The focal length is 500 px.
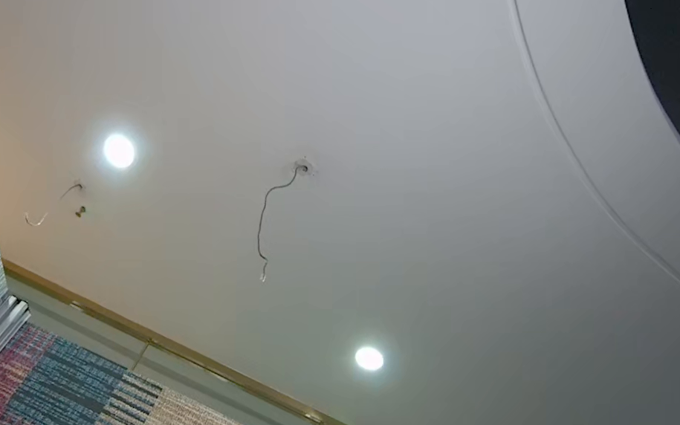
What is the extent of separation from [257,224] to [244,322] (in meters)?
0.631

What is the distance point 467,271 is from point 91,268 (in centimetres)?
187.8

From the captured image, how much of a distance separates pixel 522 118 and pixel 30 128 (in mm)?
1883

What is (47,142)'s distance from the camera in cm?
203.6

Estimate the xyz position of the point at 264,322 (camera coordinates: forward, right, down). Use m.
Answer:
(2.369, -0.377, 0.505)

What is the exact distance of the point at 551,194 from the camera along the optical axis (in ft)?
5.478

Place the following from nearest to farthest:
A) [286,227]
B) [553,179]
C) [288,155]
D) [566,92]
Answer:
[566,92]
[553,179]
[288,155]
[286,227]

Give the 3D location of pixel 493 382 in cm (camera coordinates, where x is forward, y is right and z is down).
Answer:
(221.0, 62.4, 68.2)

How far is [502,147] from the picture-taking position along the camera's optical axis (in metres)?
1.620

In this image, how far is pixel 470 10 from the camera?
1434 millimetres

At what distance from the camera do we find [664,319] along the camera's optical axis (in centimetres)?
183.3

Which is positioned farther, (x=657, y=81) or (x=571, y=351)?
(x=571, y=351)

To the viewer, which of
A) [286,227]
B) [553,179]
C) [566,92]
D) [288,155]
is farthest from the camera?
[286,227]

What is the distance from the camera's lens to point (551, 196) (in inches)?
65.89

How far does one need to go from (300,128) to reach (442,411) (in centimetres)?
147.1

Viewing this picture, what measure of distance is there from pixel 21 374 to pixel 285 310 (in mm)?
1646

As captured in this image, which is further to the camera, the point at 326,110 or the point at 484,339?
the point at 484,339

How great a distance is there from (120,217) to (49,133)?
1.480 ft

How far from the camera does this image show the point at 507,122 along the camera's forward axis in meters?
1.577

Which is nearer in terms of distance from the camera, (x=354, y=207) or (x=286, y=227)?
(x=354, y=207)

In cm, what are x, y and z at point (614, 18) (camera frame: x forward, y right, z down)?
(139.5, 61.0, -40.2)

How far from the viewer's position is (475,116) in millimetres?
1586

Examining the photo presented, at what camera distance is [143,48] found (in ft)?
5.507
